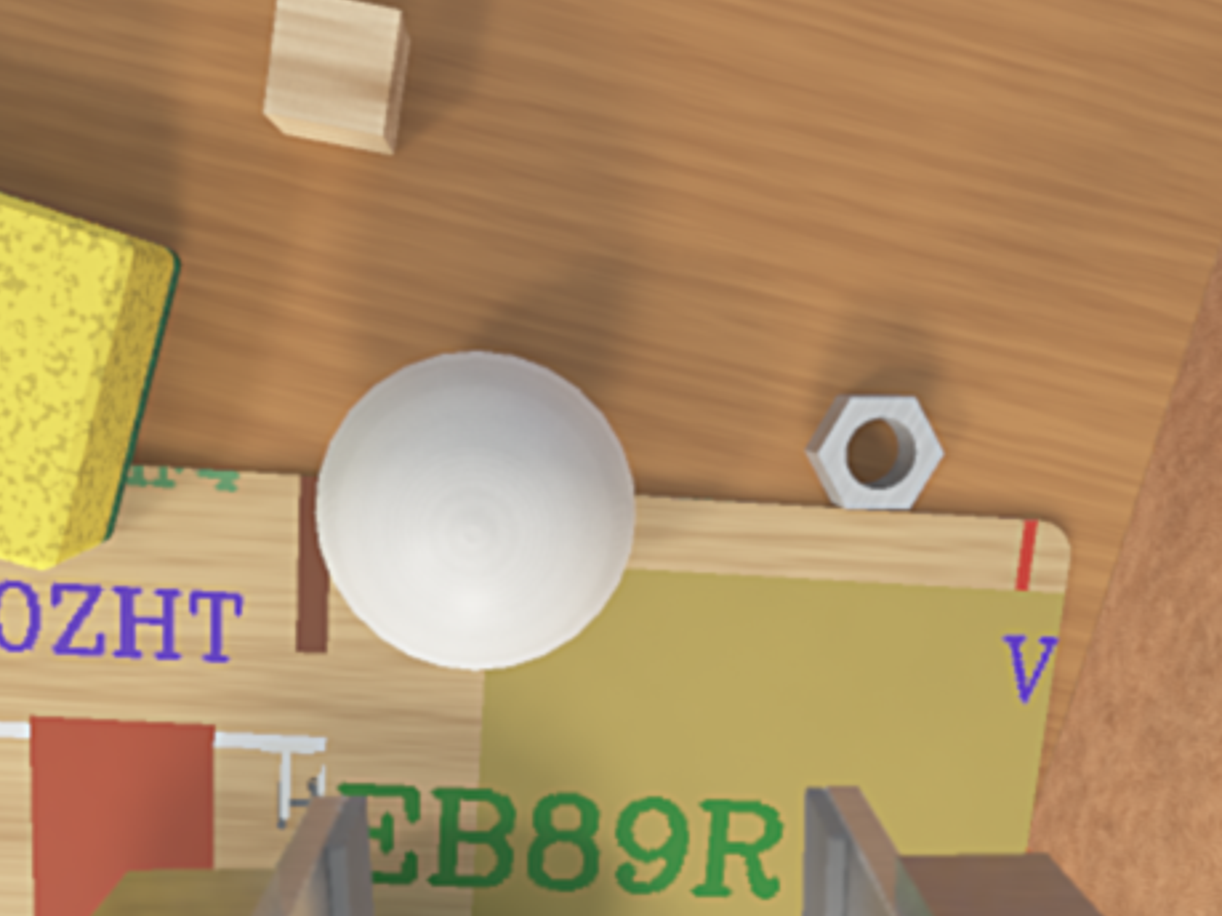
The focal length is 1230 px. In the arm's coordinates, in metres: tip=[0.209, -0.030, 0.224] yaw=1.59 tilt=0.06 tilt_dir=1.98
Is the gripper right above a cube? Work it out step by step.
Cube: at (336, 70)
Where the gripper would land: (549, 618)
Gap right in the image ~ -0.041 m
Gap up in the image ~ 0.121 m
Image right, in the arm's axes = (cos(yaw), sin(yaw)) = (cos(1.59), sin(1.59)) = (-0.019, 1.000)
Image up, in the arm's axes = (-sin(yaw), cos(yaw)) = (-1.000, -0.019)
Move = gap right * image right + gap up * image up = -0.041 * (-0.019, 1.000) + 0.121 * (-1.000, -0.019) = (-0.120, -0.043) m
Target = tip + move = (0.209, -0.030) + (-0.120, -0.043) = (0.089, -0.073) m
Distance to move = sqrt((-0.120)**2 + (-0.043)**2) = 0.127 m
Lined up (within 0.02 m)? 0.127 >= 0.02, so no
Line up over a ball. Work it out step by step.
Ball: at (475, 509)
Where the gripper would land: (549, 618)
Gap right in the image ~ -0.014 m
Gap up in the image ~ 0.035 m
Image right, in the arm's axes = (cos(yaw), sin(yaw)) = (cos(1.59), sin(1.59)) = (-0.019, 1.000)
Image up, in the arm's axes = (-sin(yaw), cos(yaw)) = (-1.000, -0.019)
Move = gap right * image right + gap up * image up = -0.014 * (-0.019, 1.000) + 0.035 * (-1.000, -0.019) = (-0.035, -0.015) m
Target = tip + move = (0.209, -0.030) + (-0.035, -0.015) = (0.174, -0.045) m
Distance to move = sqrt((-0.035)**2 + (-0.015)**2) = 0.038 m
Lined up before moving (within 0.02 m)? 0.038 >= 0.02, so no
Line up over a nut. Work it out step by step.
Nut: at (903, 469)
Where the gripper would land: (549, 618)
Gap right in the image ~ 0.086 m
Gap up in the image ~ 0.034 m
Image right, in the arm's axes = (cos(yaw), sin(yaw)) = (cos(1.59), sin(1.59)) = (-0.019, 1.000)
Image up, in the arm's axes = (-sin(yaw), cos(yaw)) = (-1.000, -0.019)
Move = gap right * image right + gap up * image up = 0.086 * (-0.019, 1.000) + 0.034 * (-1.000, -0.019) = (-0.036, 0.085) m
Target = tip + move = (0.209, -0.030) + (-0.036, 0.085) = (0.173, 0.055) m
Distance to move = sqrt((-0.036)**2 + 0.085**2) = 0.092 m
Lined up before moving (within 0.02 m)? 0.092 >= 0.02, so no
